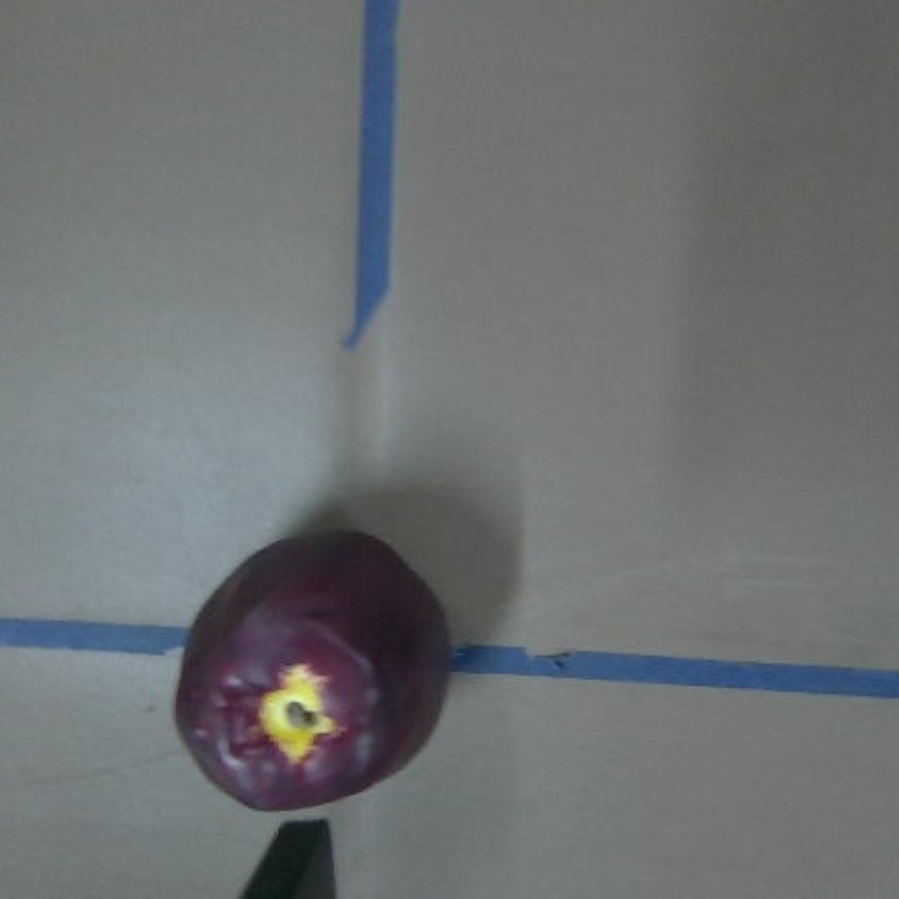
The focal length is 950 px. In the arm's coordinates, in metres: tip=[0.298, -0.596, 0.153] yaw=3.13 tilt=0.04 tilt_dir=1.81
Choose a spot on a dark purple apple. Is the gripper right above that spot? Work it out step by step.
Dark purple apple: at (318, 656)
Where the gripper would land: (579, 596)
Gap right in the image ≈ -0.069 m
Gap up in the image ≈ 0.004 m
Image right, in the arm's axes = (cos(yaw), sin(yaw)) = (cos(3.13), sin(3.13)) = (-1.000, 0.012)
Image up, in the arm's axes = (-sin(yaw), cos(yaw)) = (-0.012, -1.000)
Move = gap right · image right + gap up · image up = -0.069 · (-1.000, 0.012) + 0.004 · (-0.012, -1.000) = (0.069, -0.005) m
Target = tip + move = (0.298, -0.596) + (0.069, -0.005) = (0.367, -0.601) m
Length of the move = √(0.069² + (-0.005)²) = 0.069 m
Lined up (within 0.02 m)? 0.069 ≥ 0.02, so no
